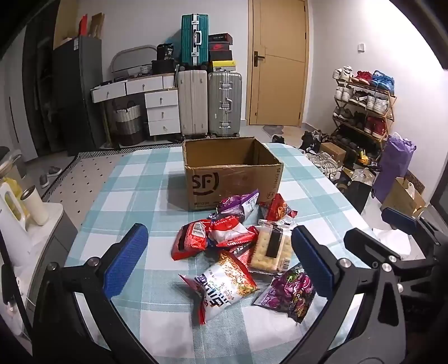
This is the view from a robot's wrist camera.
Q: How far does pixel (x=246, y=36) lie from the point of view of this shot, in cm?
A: 163 centimeters.
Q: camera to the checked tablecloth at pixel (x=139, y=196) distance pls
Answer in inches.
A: 16 inches.
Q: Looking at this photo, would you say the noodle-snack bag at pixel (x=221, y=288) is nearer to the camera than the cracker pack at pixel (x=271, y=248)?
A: Yes.
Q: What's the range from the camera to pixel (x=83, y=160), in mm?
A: 1492 millimeters.
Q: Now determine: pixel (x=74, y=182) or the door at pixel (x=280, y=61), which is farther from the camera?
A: The door at pixel (x=280, y=61).
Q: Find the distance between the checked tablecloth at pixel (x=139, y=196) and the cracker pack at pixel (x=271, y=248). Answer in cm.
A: 33 centimeters.
